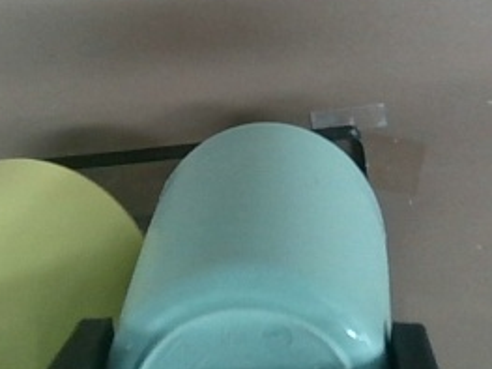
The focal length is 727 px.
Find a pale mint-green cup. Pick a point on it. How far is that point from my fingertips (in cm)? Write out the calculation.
Where the fingertips would meet: at (256, 358), depth ≈ 16.4 cm
Pale mint-green cup: at (260, 317), depth ≈ 13.6 cm
Forward = object depth − fingertip depth = 13.6 − 16.4 = -2.8 cm
Right of the fingertips ≈ 0.3 cm
Down from the fingertips ≈ -1.8 cm
Distance = √(forward² + right² + down²) = √((-2.8)² + 0.3² + (-1.8)²) = 3.3 cm
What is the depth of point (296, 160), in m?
0.190
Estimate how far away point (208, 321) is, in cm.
13.6
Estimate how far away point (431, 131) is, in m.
0.296
